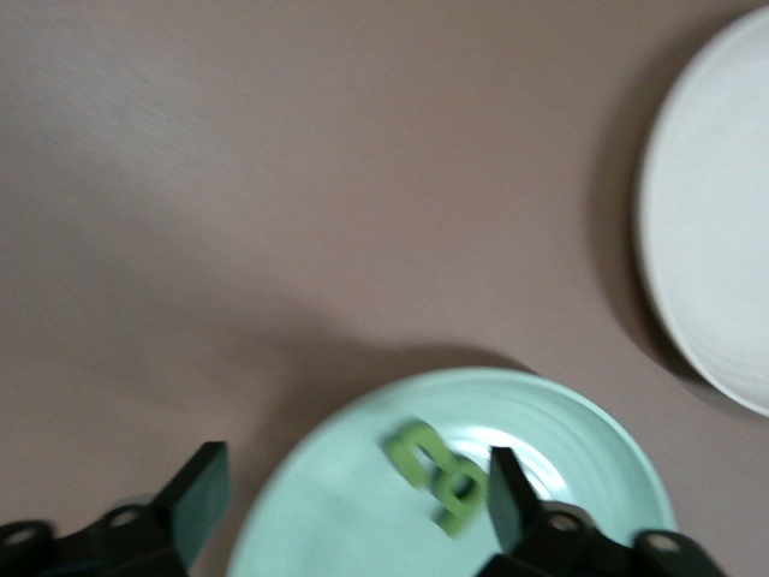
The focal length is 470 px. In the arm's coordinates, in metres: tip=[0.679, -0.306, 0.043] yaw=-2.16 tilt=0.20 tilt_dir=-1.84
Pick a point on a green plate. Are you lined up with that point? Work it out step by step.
Green plate: at (338, 511)
Spot straight below the gripper: (348, 437)
Error right in the image ~ -0.005 m
Error up in the image ~ -0.036 m
Image right, in the arm's axes = (cos(yaw), sin(yaw)) = (cos(-2.16), sin(-2.16)) = (-0.556, -0.831)
Image up, in the arm's axes = (-sin(yaw), cos(yaw)) = (0.831, -0.556)
Move = error right * image right + error up * image up = -0.005 * (-0.556, -0.831) + (-0.036) * (0.831, -0.556) = (-0.027, 0.024) m
Target = tip + move = (0.679, -0.306) + (-0.027, 0.024) = (0.652, -0.282) m
Distance to move = sqrt((-0.027)**2 + 0.024**2) = 0.036 m
Lined up (within 0.02 m)? 0.036 >= 0.02, so no
